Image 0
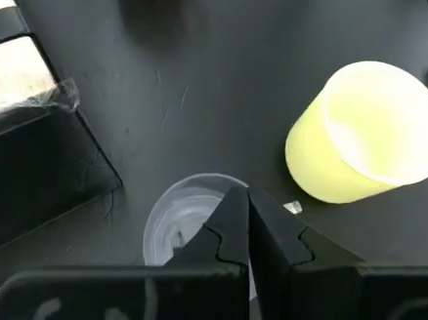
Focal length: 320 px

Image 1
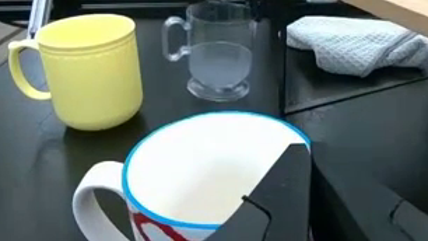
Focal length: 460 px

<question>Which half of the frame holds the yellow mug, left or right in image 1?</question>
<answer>Left.</answer>
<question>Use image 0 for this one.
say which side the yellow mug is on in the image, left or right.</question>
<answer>Right.</answer>
